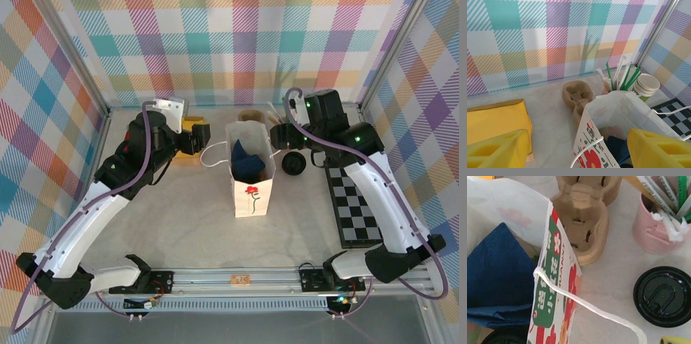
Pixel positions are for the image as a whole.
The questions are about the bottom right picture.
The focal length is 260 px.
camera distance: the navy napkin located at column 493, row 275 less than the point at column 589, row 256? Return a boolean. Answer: True
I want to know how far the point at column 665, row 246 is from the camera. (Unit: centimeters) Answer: The point at column 665, row 246 sits about 41.7 centimeters away.
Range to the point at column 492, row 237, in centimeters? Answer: It's 29.1 centimeters away.
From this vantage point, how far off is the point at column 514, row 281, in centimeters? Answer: That's 33.3 centimeters.
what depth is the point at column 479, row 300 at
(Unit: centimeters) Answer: It's roughly 28.7 centimeters from the lens.
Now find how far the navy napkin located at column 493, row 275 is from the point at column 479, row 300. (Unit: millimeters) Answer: They're about 34 millimeters apart.
